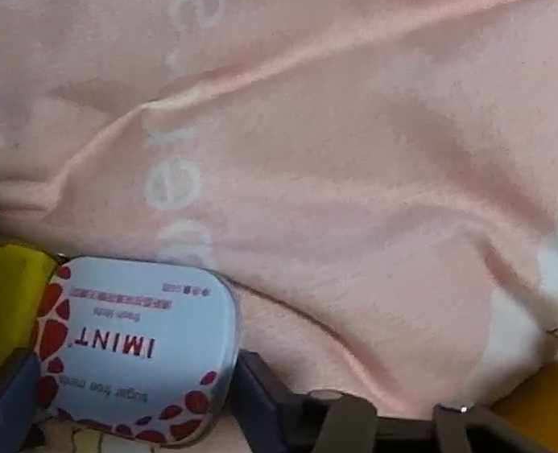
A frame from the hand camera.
The distance from the camera to the point at (418, 342) is 18.0 cm.
The range from the camera to the point at (440, 362) is 18.6 cm.
Looking through the camera, the point at (556, 375) is about 21.7 cm away.
The 3D distance between the point at (67, 121) and the point at (418, 342) comes to 12.3 cm.
The point at (141, 2) is at a depth of 15.5 cm.
The depth of the point at (157, 179) is 17.2 cm.
